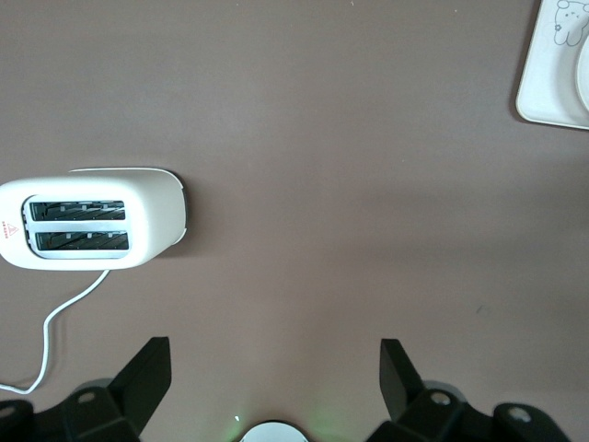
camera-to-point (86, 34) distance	0.575 meters.
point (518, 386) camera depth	0.692 meters.
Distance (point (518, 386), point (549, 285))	0.211 meters.
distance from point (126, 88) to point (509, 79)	0.633 meters.
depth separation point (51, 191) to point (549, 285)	0.180 meters.
